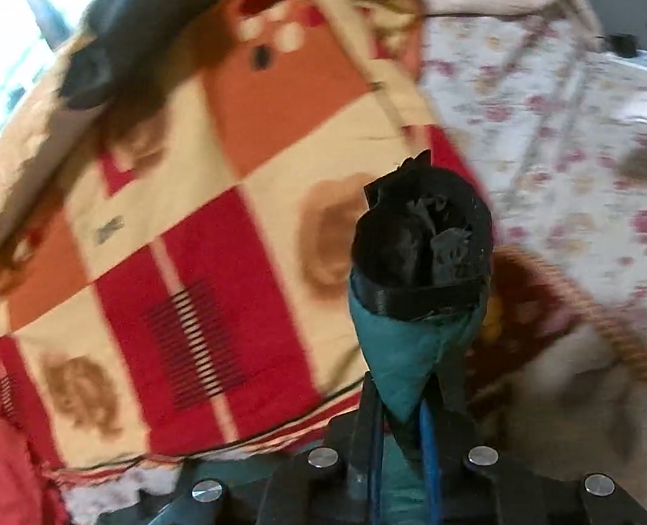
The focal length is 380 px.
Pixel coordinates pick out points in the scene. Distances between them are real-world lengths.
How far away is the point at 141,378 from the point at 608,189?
0.579m

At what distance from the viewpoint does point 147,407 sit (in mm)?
448

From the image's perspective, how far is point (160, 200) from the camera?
429 mm

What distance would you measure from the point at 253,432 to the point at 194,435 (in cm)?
8.8

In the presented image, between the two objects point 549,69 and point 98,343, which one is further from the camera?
point 98,343

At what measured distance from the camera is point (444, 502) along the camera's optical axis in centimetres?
5.9

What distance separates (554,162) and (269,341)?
1.198 feet

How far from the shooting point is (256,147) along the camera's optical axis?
400 millimetres

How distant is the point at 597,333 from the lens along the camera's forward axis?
186 mm

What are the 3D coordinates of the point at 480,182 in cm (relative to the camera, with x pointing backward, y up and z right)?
(-36.8, 8.7, 16.3)

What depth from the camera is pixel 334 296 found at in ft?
1.253

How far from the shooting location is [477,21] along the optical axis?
1.193 ft

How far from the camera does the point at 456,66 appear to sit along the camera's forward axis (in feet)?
1.216

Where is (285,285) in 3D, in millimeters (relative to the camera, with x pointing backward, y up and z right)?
(-405, -25, -41)

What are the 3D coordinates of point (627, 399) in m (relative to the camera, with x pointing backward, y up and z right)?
(-0.147, -0.075, 0.165)

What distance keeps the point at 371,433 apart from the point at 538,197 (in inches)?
12.88

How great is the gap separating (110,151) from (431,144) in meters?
0.399

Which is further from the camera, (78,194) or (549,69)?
(78,194)

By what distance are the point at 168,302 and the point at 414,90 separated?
14.76 inches

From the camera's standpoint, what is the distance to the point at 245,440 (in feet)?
1.350
